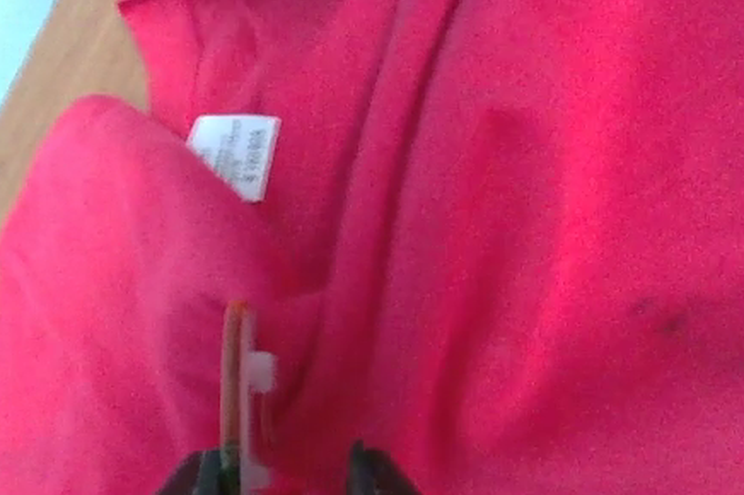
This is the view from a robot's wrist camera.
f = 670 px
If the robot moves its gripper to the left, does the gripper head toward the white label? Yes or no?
yes
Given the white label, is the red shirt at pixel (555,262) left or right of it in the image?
right
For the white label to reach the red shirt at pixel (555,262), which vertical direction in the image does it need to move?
down
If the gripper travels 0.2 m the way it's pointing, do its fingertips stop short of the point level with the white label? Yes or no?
no
